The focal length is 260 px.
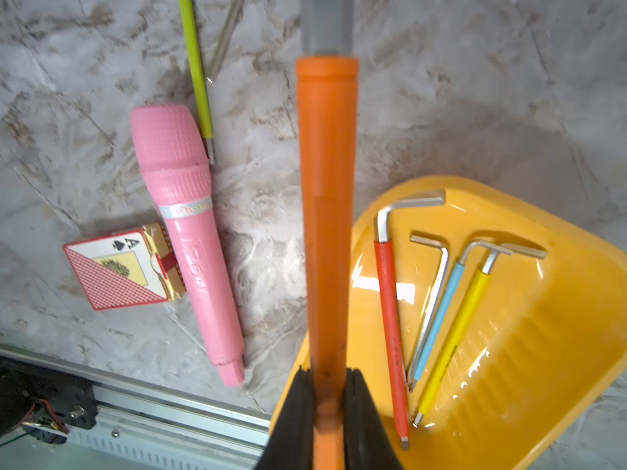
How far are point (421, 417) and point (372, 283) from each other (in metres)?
0.139

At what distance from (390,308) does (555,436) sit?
12.2 cm

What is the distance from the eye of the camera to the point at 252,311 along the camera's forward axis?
0.841ft

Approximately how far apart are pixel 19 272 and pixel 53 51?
0.721 ft

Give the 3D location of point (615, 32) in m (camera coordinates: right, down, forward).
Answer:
(0.177, -0.111, 0.142)

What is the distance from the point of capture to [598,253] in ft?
0.401

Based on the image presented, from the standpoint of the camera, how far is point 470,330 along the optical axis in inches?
8.44

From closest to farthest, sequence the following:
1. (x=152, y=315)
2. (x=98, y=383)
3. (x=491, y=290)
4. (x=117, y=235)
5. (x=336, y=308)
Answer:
(x=336, y=308) → (x=491, y=290) → (x=117, y=235) → (x=152, y=315) → (x=98, y=383)

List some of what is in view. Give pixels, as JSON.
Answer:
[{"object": "hex key", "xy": [326, 203]}]

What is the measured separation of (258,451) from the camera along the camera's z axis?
0.316 metres

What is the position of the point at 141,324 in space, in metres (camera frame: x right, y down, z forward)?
(-0.179, 0.088, 0.290)

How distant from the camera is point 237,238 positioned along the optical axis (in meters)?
0.235

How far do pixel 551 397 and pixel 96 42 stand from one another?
0.397m

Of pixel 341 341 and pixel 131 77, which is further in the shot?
pixel 131 77

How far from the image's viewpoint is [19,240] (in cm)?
28.7

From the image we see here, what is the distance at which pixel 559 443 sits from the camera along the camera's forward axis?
0.762 feet

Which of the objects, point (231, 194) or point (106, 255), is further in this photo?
point (106, 255)

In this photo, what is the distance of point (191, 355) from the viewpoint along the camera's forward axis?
0.953ft
